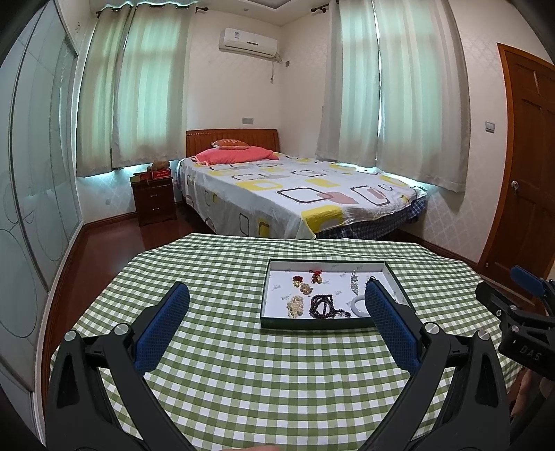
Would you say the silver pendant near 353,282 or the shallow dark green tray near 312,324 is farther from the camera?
silver pendant

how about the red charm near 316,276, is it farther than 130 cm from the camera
no

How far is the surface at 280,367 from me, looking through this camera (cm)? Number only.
30.5

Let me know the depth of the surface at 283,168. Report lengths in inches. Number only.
72.8

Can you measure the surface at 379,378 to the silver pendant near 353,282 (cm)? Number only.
28.0

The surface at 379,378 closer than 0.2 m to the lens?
no

